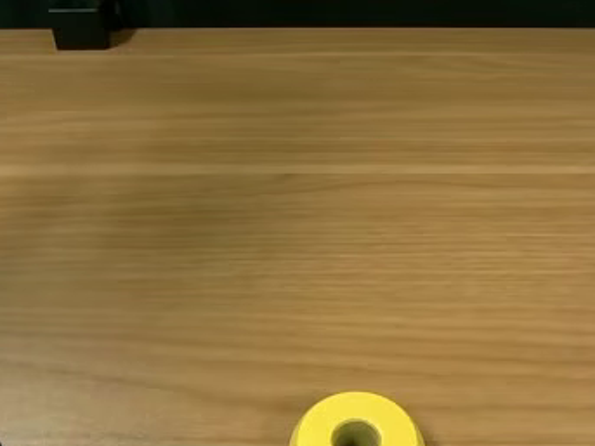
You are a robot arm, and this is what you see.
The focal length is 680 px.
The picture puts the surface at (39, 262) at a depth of 358 millimetres.
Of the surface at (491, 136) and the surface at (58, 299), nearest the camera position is the surface at (58, 299).
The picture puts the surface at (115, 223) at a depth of 383 millimetres.
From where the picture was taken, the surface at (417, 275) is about 337 millimetres away.
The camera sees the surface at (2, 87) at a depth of 526 millimetres.
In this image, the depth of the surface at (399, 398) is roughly 277 millimetres.
